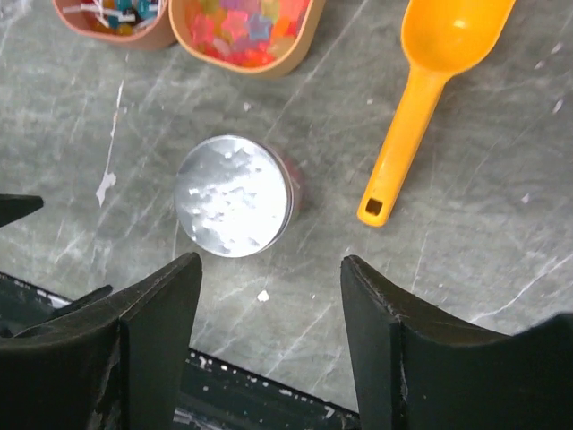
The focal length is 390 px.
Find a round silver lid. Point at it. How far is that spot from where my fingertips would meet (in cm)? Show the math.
Where the fingertips would meet: at (270, 262), depth ≈ 14.9 cm
Round silver lid: at (232, 199), depth ≈ 26.1 cm
Ahead = object depth - fingertip depth = 26.1 - 14.9 = 11.2 cm
Right of the fingertips ≈ -3.0 cm
Down from the fingertips ≈ -2.8 cm
Distance = √(ahead² + right² + down²) = √(11.2² + (-3.0)² + (-2.8)²) = 11.9 cm
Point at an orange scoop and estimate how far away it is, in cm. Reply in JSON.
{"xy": [450, 27], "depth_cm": 26.0}
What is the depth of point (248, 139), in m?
0.253
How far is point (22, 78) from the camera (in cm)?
36.0
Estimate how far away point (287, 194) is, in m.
0.253
